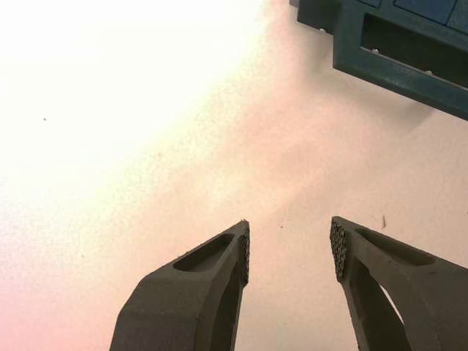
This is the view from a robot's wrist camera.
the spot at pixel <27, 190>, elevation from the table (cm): 0
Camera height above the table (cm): 31
